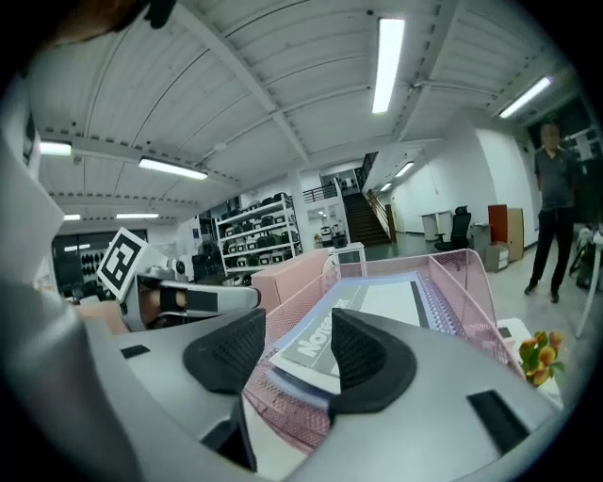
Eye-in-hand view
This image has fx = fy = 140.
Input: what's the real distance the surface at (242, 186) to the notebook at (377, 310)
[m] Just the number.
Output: 4.05
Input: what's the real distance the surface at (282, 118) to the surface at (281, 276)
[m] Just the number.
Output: 2.16
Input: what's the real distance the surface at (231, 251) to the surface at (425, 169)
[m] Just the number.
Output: 5.71
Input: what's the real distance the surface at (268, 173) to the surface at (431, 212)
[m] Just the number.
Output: 4.52
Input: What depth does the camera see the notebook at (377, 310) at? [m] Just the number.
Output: 0.18
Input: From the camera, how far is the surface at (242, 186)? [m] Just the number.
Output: 3.55
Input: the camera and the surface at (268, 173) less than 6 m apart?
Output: Yep.
